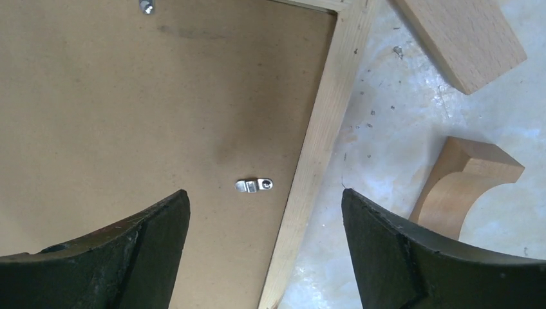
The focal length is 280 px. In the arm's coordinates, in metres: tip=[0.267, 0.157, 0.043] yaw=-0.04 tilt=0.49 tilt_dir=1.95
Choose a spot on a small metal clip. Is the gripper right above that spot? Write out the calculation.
Small metal clip: at (253, 186)
Going straight down, the gripper lands at: (276, 170)
Error right in the image ≈ -0.015 m
Error up in the image ≈ -0.014 m
Image right, in the arm's axes = (cos(yaw), sin(yaw)) = (cos(-0.04), sin(-0.04)) = (0.999, -0.040)
Image up, in the arm's axes = (-sin(yaw), cos(yaw)) = (0.040, 0.999)
Move = error right · image right + error up · image up = -0.015 · (0.999, -0.040) + (-0.014) · (0.040, 0.999) = (-0.016, -0.013) m
Goal = tip + move = (0.267, 0.157) + (-0.016, -0.013) = (0.251, 0.144) m
Distance to move = √((-0.016)² + (-0.013)²) = 0.021 m
Lined up (within 0.02 m)? 0.021 ≥ 0.02, so no
